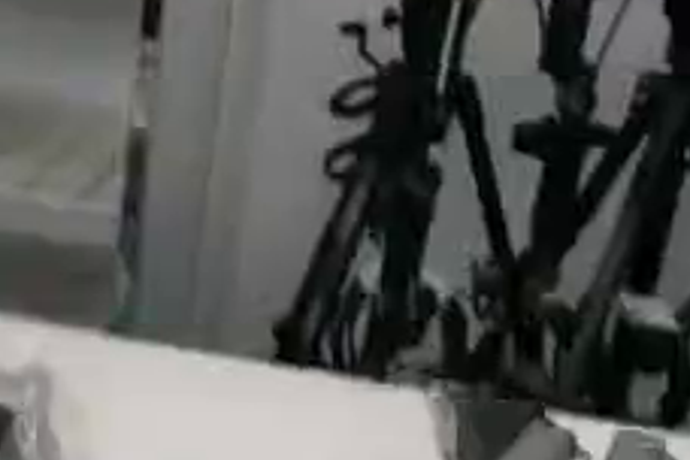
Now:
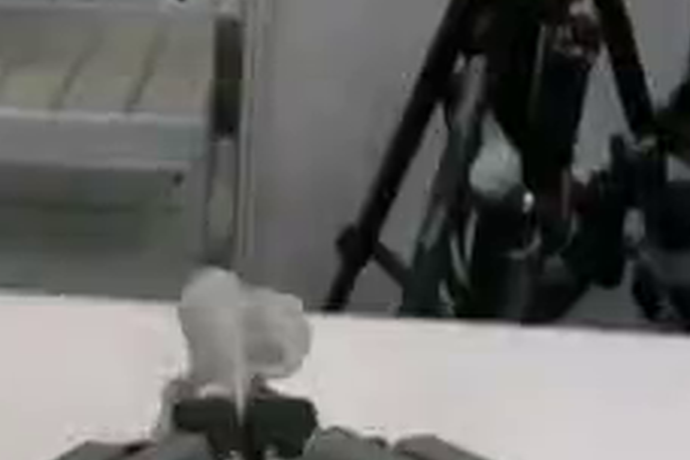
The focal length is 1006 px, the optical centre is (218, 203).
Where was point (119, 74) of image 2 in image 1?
[84, 168]
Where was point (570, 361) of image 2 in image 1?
[244, 377]
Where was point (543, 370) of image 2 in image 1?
[223, 379]
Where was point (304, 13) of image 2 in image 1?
[264, 133]
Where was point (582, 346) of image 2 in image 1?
[259, 370]
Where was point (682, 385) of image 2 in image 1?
[304, 397]
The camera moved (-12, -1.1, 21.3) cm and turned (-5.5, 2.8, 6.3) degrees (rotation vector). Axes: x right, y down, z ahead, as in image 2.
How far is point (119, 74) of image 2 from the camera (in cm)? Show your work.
Match in image 1: (84, 168)
Lens distortion: small
Corrected for the turn = (84, 168) rotated by (5.5, -2.8, -6.3) degrees = (24, 88)
Shift in x = 24 - 119 = -95 px
Pixels from centre = 24 - 218 = -194 px
Depth = (focal length * move right - pixels from centre * move ahead) / shift = (1006 * (-12) - (-194) * 21.3) / (-95) = (-12072 - (-4132.2)) / (-95) = -7939.8 / (-95) = 83.6 cm
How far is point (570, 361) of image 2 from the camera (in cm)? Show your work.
Match in image 1: (244, 377)
Lens distortion: small
Corrected for the turn = (244, 377) rotated by (5.5, -2.8, -6.3) degrees = (208, 278)
Shift in x = 208 - 570 = -362 px
Pixels from centre = 208 - 218 = -10 px
Depth = (focal length * move right - pixels from centre * move ahead) / shift = (1006 * (-12) - (-10) * 21.3) / (-362) = (-12072 - (-213)) / (-362) = -11859 / (-362) = 32.8 cm
